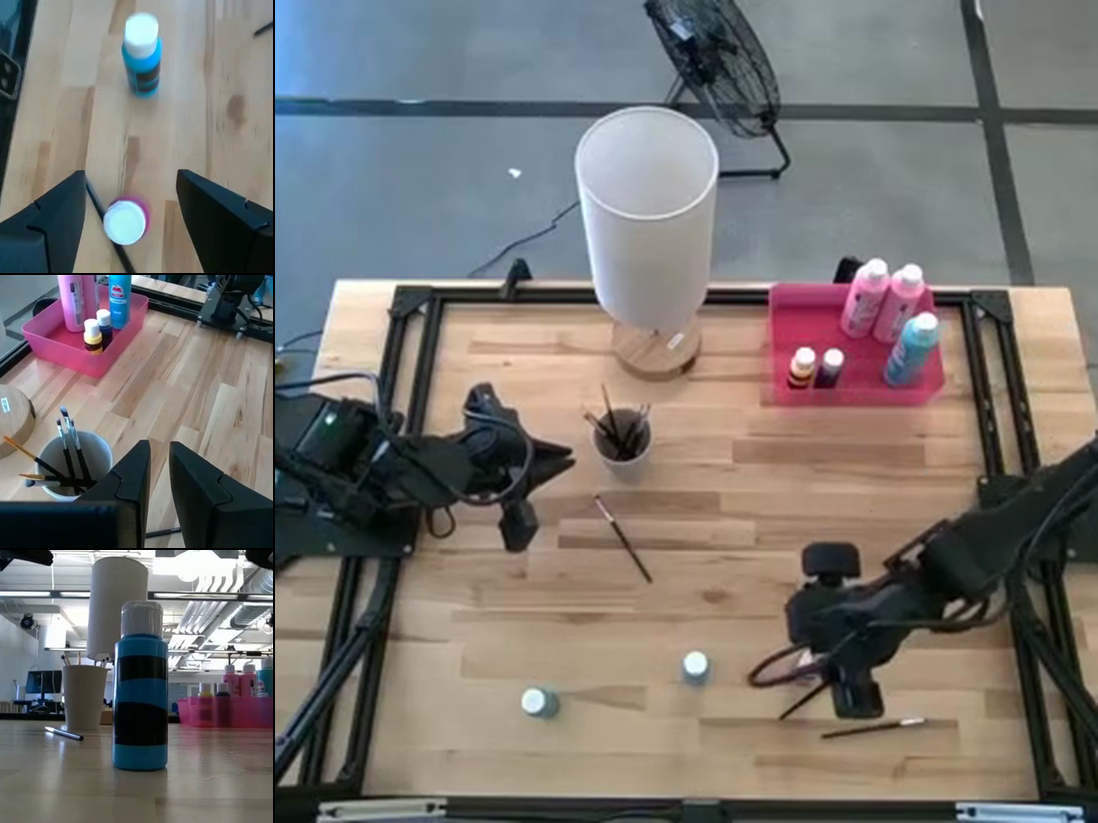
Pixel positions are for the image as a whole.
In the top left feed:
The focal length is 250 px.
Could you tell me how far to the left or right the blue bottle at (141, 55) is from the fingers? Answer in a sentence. The lateral offset of the blue bottle at (141, 55) from the gripper fingertips is 0.5 inches to the right.
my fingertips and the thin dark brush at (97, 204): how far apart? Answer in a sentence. Measured from the fingertips, the thin dark brush at (97, 204) is 6.3 inches away.
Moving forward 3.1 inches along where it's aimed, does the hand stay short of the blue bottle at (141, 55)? yes
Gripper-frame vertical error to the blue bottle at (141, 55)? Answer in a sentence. In the tool frame, the up-or-down offset from the tool line to the blue bottle at (141, 55) is 1.9 inches up.
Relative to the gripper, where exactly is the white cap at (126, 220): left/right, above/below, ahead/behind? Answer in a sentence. Measured from the fingertips in the gripper frame, the white cap at (126, 220) lies 0.1 inches to the left, 2.0 inches down and 1.3 inches forward.
